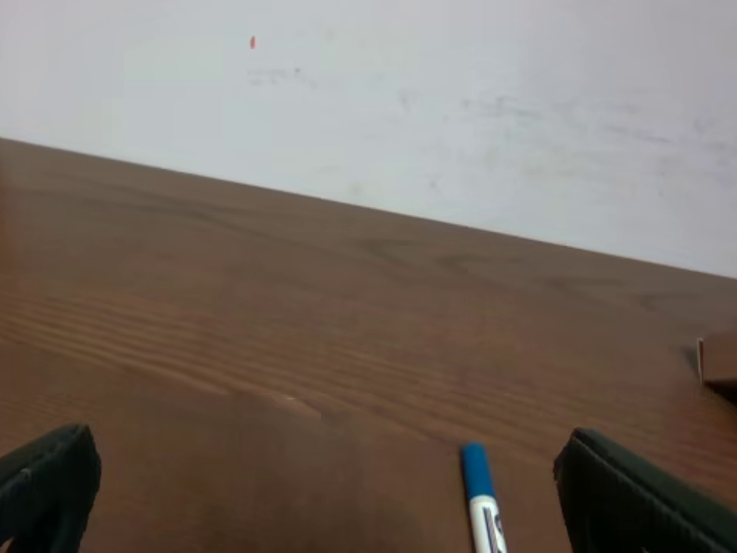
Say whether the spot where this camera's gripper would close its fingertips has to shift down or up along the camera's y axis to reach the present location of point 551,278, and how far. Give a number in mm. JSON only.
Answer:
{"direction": "up", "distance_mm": 31}

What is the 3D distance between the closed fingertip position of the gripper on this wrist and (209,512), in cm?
19.3

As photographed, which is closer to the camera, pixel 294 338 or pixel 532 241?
pixel 294 338

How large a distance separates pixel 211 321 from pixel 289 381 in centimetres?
8.9

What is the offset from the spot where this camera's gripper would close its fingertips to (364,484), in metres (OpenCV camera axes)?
(0.007, 0.085, 0.190)

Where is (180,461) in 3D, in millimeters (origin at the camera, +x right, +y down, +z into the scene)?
(-107, 105, 273)

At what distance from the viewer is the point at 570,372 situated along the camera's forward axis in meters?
0.413

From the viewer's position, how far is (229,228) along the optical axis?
0.527 meters

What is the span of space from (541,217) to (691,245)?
177 millimetres

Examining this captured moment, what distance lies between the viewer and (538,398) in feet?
1.240

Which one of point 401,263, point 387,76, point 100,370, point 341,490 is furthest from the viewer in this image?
point 387,76

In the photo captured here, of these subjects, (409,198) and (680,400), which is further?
(409,198)

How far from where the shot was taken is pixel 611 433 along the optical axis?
36.0cm

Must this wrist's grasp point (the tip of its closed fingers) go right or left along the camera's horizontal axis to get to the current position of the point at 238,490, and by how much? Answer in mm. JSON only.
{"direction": "left", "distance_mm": 61}

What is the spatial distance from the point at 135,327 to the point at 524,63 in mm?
463

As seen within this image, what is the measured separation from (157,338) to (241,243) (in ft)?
0.558

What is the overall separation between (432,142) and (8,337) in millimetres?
461

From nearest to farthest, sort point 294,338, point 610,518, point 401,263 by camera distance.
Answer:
point 610,518
point 294,338
point 401,263

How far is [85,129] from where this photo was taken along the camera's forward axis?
621 millimetres

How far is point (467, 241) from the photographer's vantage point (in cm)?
59.9

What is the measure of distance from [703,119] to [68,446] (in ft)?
2.117

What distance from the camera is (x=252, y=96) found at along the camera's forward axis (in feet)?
1.902

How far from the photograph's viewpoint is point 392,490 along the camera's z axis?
28.4 centimetres

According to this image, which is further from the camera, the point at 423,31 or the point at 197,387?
the point at 423,31

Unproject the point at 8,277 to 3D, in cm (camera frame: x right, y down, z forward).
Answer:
(-30.0, 0.1, 38.8)

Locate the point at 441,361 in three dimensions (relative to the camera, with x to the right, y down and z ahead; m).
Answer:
(0.056, 0.066, 0.395)

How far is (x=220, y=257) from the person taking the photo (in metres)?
0.473
